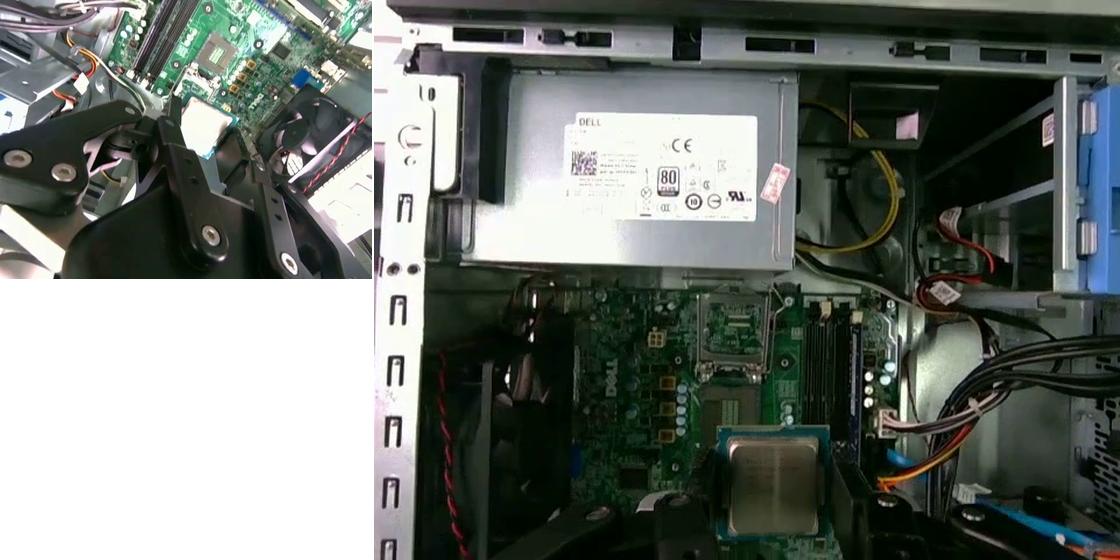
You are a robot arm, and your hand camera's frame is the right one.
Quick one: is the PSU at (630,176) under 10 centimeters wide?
Yep
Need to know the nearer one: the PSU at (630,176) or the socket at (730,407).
The PSU
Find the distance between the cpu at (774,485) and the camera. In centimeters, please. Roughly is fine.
15 centimeters
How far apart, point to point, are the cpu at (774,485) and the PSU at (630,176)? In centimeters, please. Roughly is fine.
13 centimeters
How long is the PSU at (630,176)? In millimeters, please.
114 millimeters
